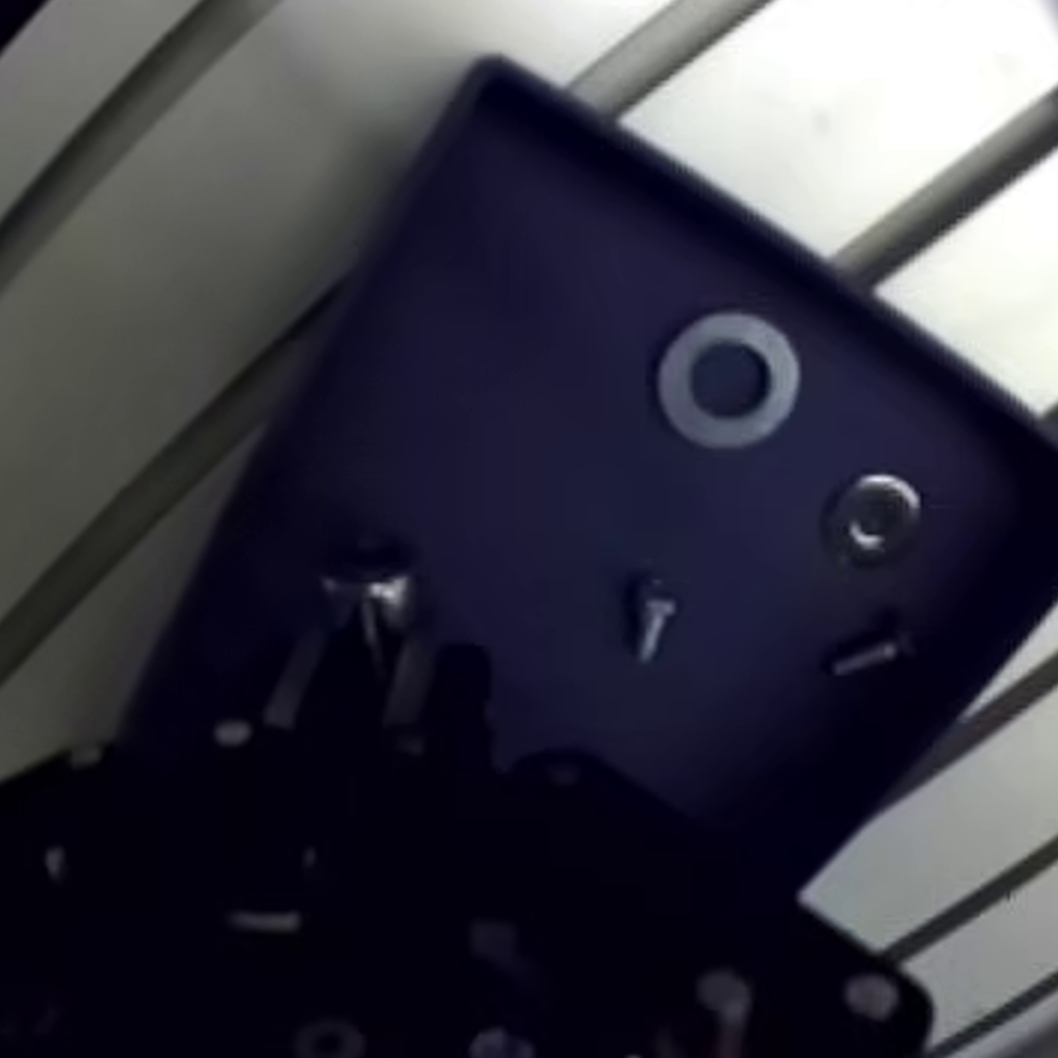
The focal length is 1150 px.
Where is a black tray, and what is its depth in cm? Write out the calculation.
Location: (476, 443)
Opposite edges: (302, 390), (915, 756)
Apparent size = √((915 - 302)² + (756 - 390)²) = 714 px
True size ≈ 12.5 cm
Distance = focal length · true size / apparent size = 1150 · 12.5 / 714 = 20.1 cm
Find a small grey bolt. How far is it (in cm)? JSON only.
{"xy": [656, 608], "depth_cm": 19.9}
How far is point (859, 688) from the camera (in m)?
0.22
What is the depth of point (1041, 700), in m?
0.23
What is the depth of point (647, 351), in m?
0.18
